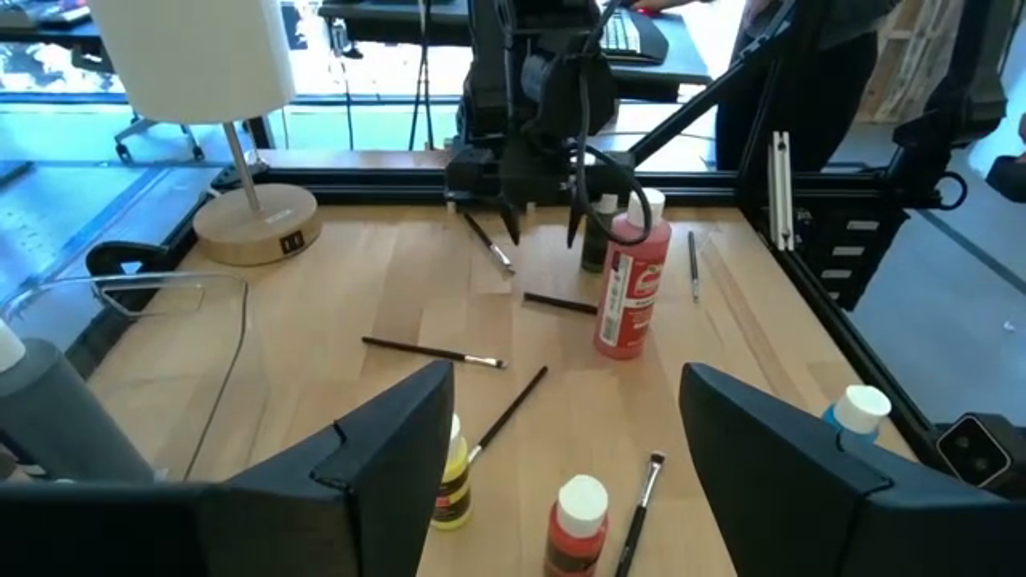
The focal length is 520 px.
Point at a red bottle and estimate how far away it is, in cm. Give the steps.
Location: (579, 523)
Edge pixels: (548, 523), (606, 530)
Size in the image = sqrt((606 - 548)^2 + (530 - 523)^2) = 58 px
Real size ≈ 3.2 cm
Distance from the camera = focal length * real size / size in the image = 520 * 3.2 / 58 = 28.7 cm
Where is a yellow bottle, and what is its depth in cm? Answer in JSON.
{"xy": [451, 515], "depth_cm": 35.1}
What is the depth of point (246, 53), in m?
0.479
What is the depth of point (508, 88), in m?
0.473
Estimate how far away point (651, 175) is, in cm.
74.8
